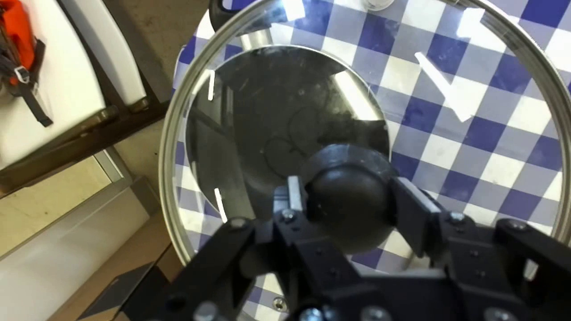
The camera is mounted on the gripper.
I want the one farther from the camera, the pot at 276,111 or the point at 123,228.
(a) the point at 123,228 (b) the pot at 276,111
a
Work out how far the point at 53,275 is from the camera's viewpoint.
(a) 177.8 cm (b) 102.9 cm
b
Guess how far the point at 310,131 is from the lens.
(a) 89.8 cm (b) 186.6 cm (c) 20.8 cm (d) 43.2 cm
c
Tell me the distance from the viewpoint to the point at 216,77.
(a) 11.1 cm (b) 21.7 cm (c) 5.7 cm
b
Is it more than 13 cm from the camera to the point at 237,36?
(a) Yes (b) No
a
